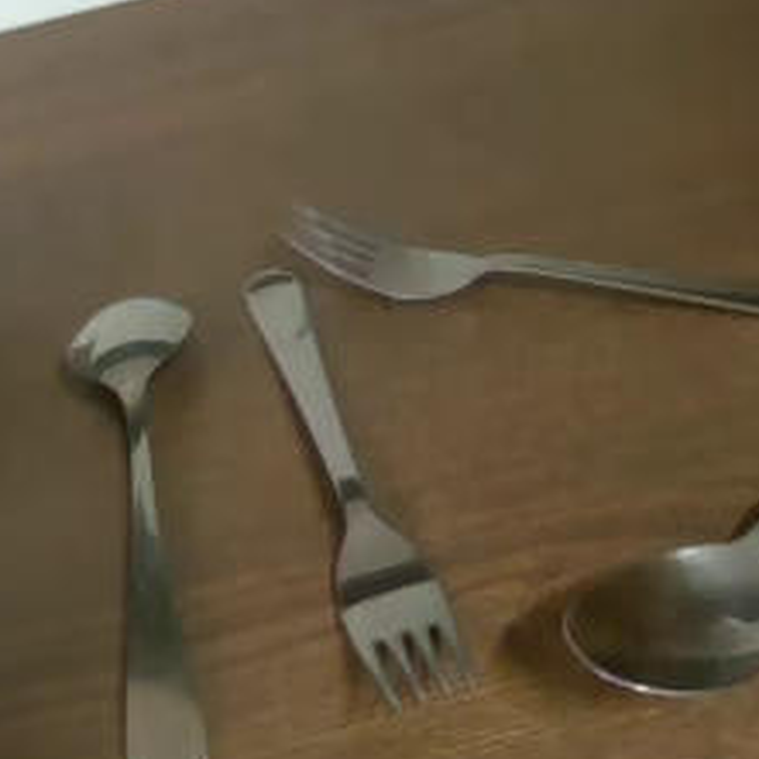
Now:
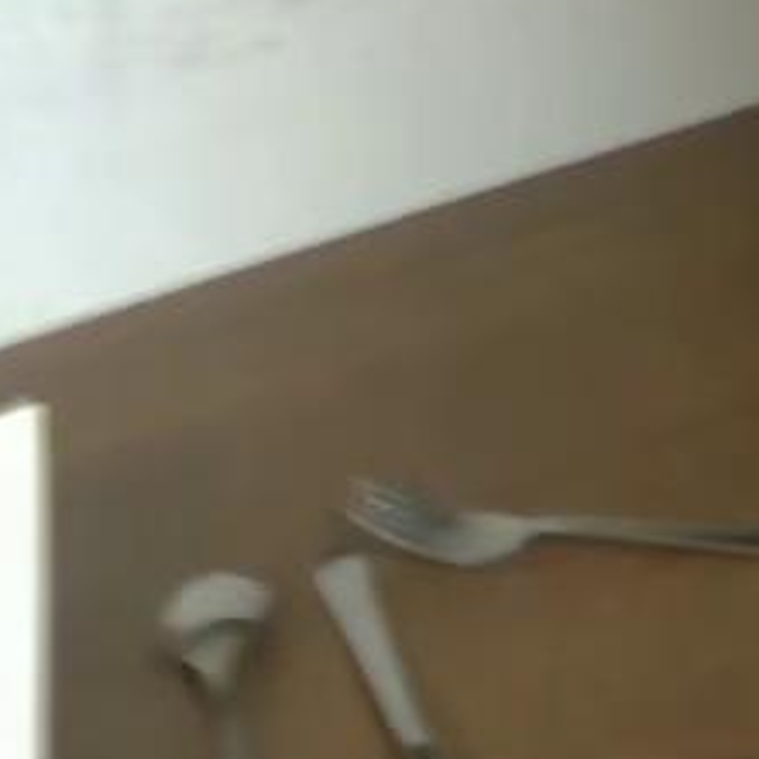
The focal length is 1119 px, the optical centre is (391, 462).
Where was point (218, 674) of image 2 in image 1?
[136, 397]
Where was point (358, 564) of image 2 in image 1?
[293, 292]
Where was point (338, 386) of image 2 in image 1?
[281, 114]
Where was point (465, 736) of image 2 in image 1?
[397, 472]
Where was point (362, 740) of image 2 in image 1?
[290, 468]
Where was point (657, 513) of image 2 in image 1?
[619, 261]
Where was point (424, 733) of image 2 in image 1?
[353, 467]
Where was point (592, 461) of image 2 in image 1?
[553, 206]
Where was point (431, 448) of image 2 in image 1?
[379, 182]
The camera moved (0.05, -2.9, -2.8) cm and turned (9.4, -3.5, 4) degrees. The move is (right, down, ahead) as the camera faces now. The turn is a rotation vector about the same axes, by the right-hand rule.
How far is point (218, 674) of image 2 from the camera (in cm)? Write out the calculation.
Match in image 1: (136, 397)
Lens distortion: small
Corrected for the turn = (136, 397) rotated by (-9.4, 3.5, -4) degrees = (209, 596)
Parallax in y = 596 - 674 = -78 px
Pixels from centre = 596 - 462 = 134 px
Depth = (focal length * move down - pixels from centre * move ahead) / parallax = (1119 * (-2.9) - 134 * (-2.8)) / (-78) = (-3245.1 - (-375.2)) / (-78) = -2869.9 / (-78) = 36.8 cm
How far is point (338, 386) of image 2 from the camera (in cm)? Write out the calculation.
Match in image 1: (281, 114)
Lens distortion: small
Corrected for the turn = (281, 114) rotated by (-9.4, 3.5, -4) degrees = (336, 314)
Parallax in y = 314 - 386 = -72 px
Pixels from centre = 314 - 462 = -148 px
Depth = (focal length * move down - pixels from centre * move ahead) / parallax = (1119 * (-2.9) - (-148) * (-2.8)) / (-72) = (-3245.1 - 414.4) / (-72) = -3659.5 / (-72) = 50.8 cm
